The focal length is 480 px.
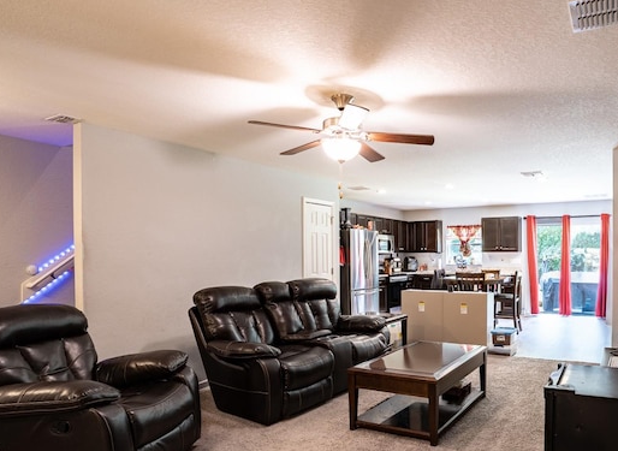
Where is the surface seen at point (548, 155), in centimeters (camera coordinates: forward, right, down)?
(517, 265, -77)

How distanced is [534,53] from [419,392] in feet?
7.35

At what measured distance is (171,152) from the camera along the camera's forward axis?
480 cm

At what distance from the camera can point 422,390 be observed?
10.5ft

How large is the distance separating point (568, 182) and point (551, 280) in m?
3.73

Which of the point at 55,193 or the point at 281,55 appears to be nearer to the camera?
the point at 281,55

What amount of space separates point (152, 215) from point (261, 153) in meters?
1.34

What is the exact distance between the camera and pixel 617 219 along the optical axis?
4.70m

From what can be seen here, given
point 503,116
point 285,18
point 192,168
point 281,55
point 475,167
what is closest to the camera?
point 285,18

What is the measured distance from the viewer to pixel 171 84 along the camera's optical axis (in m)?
3.16

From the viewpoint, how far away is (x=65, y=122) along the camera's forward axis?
410 cm

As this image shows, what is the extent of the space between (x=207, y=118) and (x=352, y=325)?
2533 mm

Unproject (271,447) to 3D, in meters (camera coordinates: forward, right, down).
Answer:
(3.20, -0.25, 1.50)

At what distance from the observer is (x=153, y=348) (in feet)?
14.8

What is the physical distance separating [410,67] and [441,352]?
241 centimetres

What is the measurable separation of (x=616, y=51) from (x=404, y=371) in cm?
238

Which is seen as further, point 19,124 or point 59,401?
point 19,124

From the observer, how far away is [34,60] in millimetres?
2811

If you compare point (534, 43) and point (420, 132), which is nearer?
point (534, 43)

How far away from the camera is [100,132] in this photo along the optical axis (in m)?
4.20

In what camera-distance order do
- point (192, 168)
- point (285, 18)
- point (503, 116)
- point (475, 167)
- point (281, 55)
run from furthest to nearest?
point (475, 167), point (192, 168), point (503, 116), point (281, 55), point (285, 18)

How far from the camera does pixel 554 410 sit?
5.38 feet

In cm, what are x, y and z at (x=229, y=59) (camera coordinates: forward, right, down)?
(275, -44, -93)
